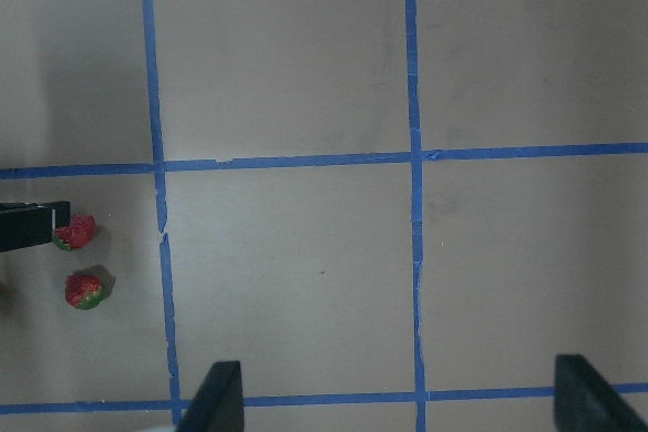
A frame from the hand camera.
Where along the depth axis is the red strawberry seen at (72, 236), counting from the camera?
(a) 81.7 cm
(b) 46.3 cm
(c) 26.2 cm
(d) 144.2 cm
b
State the lateral offset of the red strawberry seen at (72, 236) with respect to the gripper tips.
(a) left by 27.1 cm
(b) right by 27.1 cm
a
